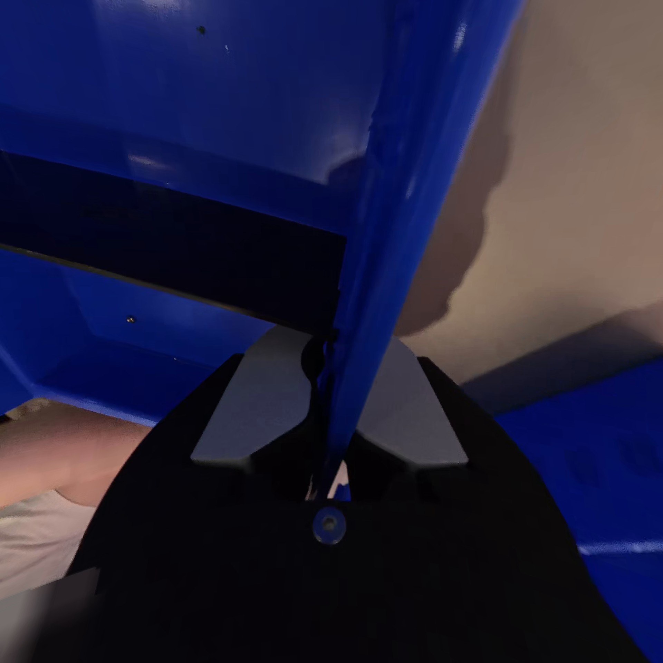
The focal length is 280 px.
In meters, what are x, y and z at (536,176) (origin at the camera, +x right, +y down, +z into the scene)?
(0.105, -0.079, 0.142)

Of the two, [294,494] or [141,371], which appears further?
[141,371]

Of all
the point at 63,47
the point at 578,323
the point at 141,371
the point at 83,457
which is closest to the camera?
the point at 63,47

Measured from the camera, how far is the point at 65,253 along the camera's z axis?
8.2cm

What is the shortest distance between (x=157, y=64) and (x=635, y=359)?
0.283 meters

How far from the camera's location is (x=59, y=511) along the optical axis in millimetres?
338

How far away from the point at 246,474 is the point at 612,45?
20.6cm

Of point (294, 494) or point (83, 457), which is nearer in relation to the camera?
point (294, 494)

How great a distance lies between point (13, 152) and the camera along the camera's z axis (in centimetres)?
13.3

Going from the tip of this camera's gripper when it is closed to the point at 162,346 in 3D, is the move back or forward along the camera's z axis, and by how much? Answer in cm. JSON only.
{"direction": "forward", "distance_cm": 5.5}

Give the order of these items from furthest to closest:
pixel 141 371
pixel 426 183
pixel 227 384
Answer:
pixel 141 371, pixel 227 384, pixel 426 183

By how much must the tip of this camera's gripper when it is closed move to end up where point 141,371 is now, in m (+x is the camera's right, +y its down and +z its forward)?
(-0.133, 0.039, 0.053)

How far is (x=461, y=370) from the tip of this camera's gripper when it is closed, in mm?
128

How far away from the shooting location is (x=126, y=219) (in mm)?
104

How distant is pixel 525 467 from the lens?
6.2 centimetres

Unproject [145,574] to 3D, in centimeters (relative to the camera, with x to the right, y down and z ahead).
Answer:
(-2.8, 3.7, 4.3)

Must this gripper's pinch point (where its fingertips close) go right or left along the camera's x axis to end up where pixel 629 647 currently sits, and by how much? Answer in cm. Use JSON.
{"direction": "right", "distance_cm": 4.4}

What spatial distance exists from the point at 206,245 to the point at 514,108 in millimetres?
155

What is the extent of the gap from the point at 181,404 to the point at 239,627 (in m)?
0.051

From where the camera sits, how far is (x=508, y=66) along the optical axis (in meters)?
0.126

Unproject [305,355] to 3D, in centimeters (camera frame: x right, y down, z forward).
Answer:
(-0.9, 0.8, 9.4)

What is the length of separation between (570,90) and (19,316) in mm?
302

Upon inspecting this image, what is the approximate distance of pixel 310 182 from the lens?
0.121 metres

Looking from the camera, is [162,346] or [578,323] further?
[162,346]

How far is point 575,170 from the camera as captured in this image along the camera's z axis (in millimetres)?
136

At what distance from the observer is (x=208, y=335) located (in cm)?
18.7

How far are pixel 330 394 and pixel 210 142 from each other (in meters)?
0.118
